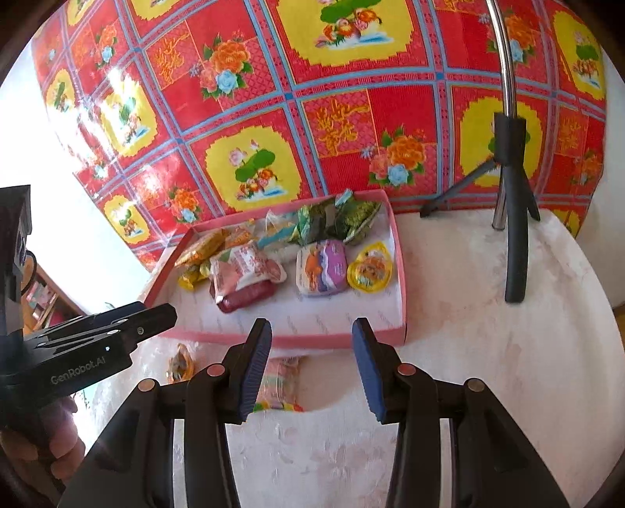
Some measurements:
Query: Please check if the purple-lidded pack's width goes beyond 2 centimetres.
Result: yes
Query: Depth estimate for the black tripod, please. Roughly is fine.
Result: 14 centimetres
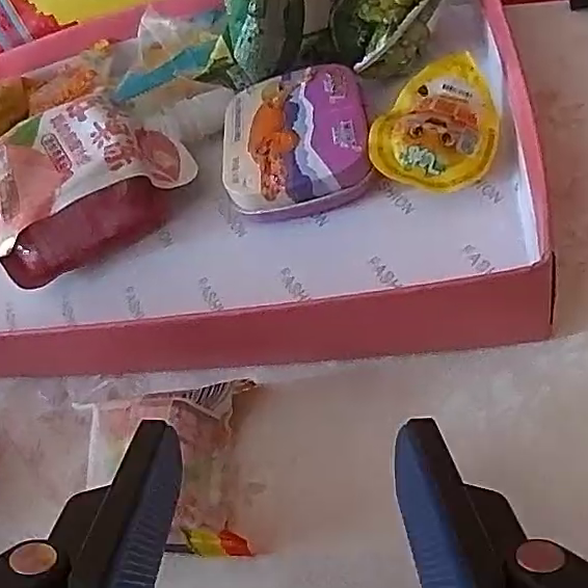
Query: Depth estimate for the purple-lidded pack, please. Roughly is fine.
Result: 19 centimetres
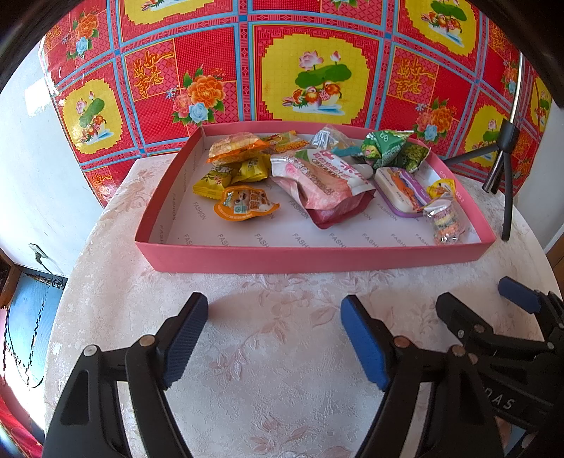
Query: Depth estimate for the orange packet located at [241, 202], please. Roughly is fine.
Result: 15 centimetres
